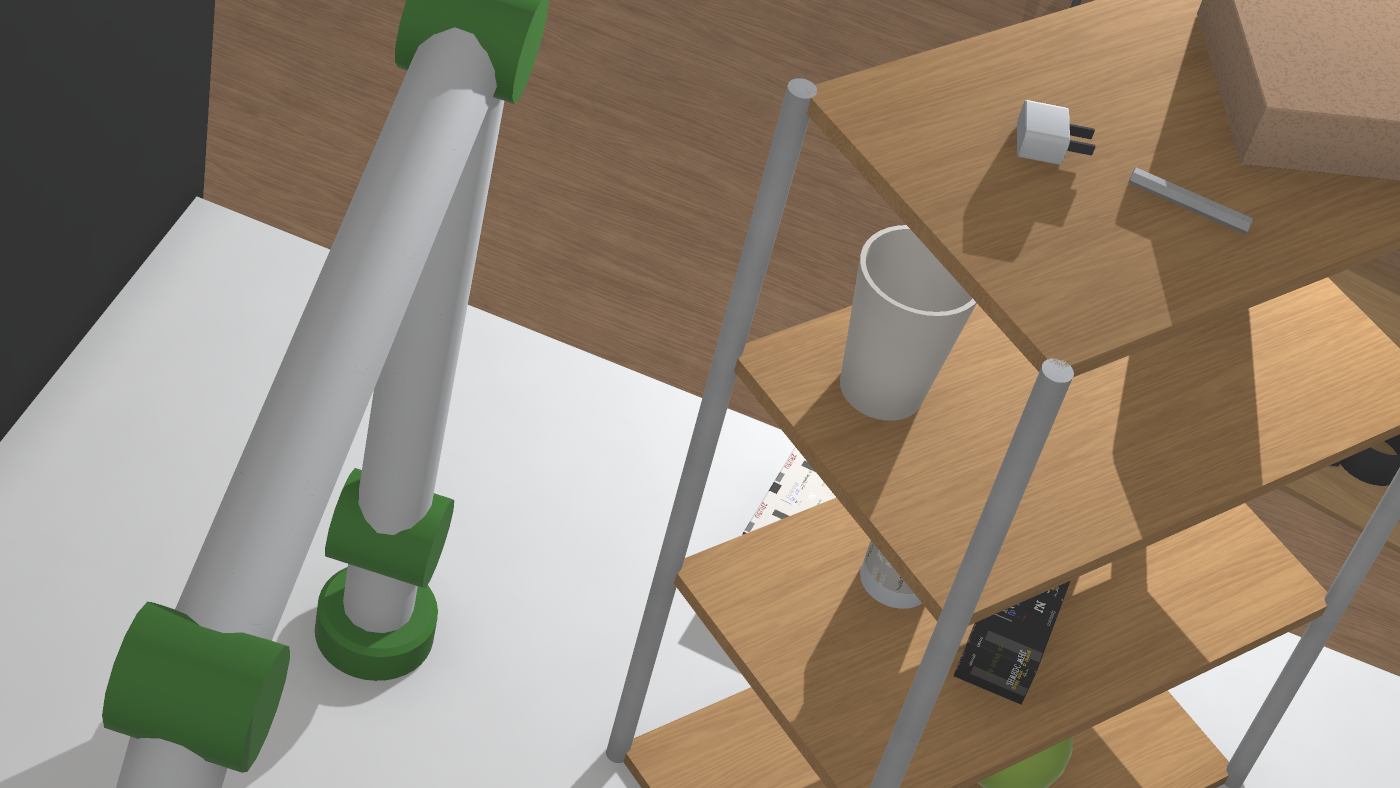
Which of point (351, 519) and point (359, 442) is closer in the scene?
point (351, 519)

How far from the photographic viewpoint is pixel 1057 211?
1.30 metres

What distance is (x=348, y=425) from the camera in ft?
4.17

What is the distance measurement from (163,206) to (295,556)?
0.81 metres

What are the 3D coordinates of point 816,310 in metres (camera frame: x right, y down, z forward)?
(0.144, -0.103, 3.190)

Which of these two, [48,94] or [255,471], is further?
[48,94]

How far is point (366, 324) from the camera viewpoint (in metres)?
1.29

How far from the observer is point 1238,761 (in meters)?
1.81

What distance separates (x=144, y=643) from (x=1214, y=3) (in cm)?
66.5

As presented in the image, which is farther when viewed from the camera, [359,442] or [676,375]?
[676,375]

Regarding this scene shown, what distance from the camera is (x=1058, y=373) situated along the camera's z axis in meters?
1.22

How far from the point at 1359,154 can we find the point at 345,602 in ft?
2.48

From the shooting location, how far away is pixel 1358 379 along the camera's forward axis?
1546 millimetres

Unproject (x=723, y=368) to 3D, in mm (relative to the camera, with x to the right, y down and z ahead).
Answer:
(13, -14, 1468)

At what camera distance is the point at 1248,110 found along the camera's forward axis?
1344mm

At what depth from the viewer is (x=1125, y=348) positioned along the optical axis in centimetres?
124.4

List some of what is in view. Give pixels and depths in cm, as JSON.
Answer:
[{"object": "cup", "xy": [895, 333], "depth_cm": 139.1}]

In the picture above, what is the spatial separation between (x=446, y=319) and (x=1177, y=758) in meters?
0.64
